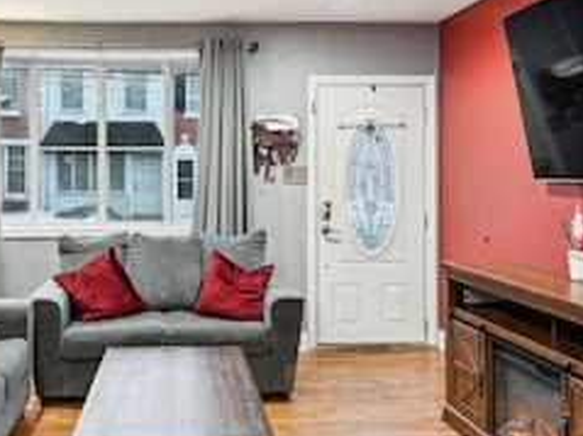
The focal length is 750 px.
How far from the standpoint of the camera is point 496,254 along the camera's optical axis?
17.2ft

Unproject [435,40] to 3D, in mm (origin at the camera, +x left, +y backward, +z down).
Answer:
(-1124, -6089, -1435)

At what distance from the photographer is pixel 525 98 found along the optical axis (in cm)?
434

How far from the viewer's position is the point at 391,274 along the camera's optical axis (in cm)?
616

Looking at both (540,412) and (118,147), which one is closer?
(540,412)

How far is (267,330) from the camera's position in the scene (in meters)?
4.56

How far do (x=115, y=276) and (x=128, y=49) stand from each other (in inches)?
80.4

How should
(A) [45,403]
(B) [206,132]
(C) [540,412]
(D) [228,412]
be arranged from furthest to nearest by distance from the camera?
(B) [206,132]
(A) [45,403]
(C) [540,412]
(D) [228,412]

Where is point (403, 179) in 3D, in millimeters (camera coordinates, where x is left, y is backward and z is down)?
(-867, -6141, -326)

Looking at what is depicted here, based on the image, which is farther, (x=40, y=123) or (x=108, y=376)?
(x=40, y=123)

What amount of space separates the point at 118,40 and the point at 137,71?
1.19ft

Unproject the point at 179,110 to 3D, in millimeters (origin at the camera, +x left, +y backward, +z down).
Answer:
(942, -6102, -894)

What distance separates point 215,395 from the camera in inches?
123

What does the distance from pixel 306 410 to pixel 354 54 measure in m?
2.88

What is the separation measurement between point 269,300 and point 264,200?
4.91ft

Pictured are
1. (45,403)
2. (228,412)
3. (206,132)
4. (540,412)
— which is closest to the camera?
(228,412)

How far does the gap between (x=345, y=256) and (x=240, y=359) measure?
8.09 feet

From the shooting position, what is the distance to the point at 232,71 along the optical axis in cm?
581

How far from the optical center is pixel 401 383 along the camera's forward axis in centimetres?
515

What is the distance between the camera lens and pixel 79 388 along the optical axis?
4.38 meters

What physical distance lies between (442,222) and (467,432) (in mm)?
2294

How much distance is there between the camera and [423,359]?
19.1ft

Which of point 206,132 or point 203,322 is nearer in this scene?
point 203,322
